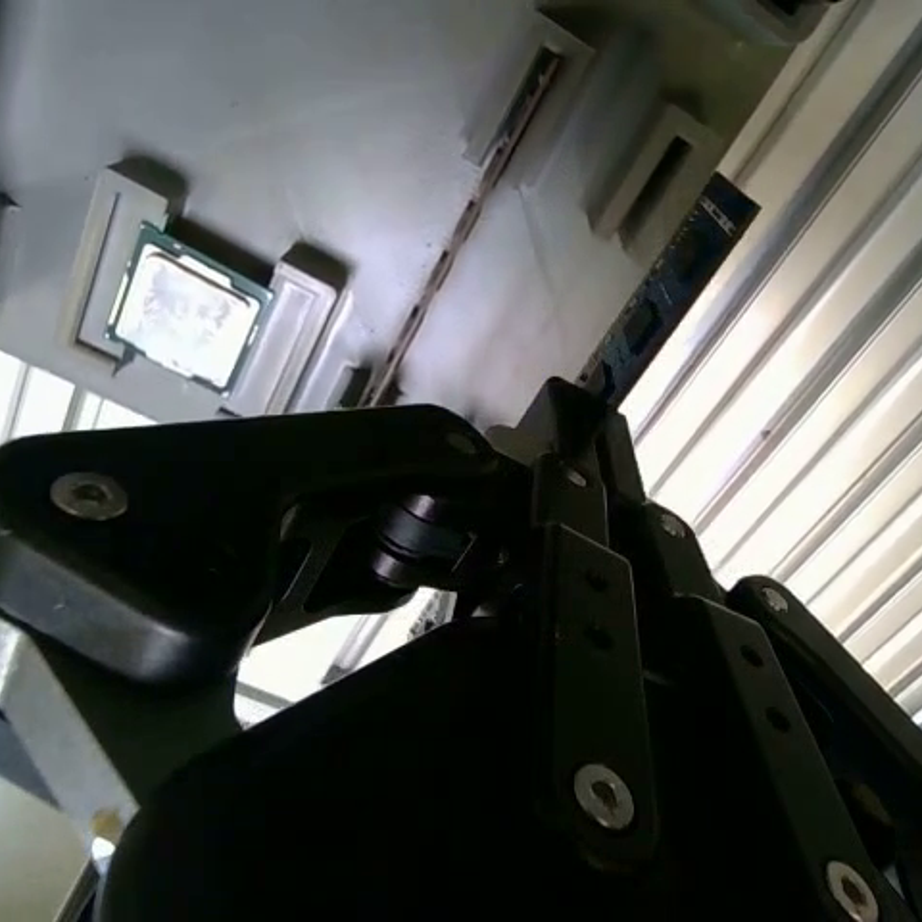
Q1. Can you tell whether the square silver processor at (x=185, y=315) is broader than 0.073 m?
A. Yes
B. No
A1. B

